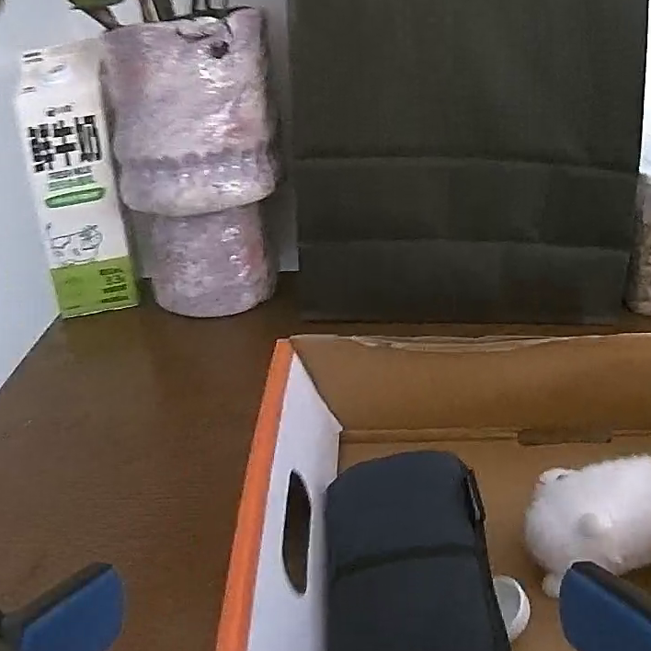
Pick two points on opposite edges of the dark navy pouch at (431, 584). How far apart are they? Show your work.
Real size ≈ 7.2 cm
Edges: (325, 584), (493, 584)
Size in the image = 493 − 325 = 168 px
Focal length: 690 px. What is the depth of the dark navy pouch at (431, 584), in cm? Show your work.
Depth = focal length × real size ÷ size in the image = 690 × 7.2 ÷ 168 = 29.6 cm
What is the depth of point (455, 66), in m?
0.43
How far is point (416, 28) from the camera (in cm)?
42.1
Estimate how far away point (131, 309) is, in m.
0.58
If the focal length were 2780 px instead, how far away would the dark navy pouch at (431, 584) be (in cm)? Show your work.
Depth = focal length × real size ÷ size in the image = 2780 × 7.2 ÷ 168 = 119.1 cm
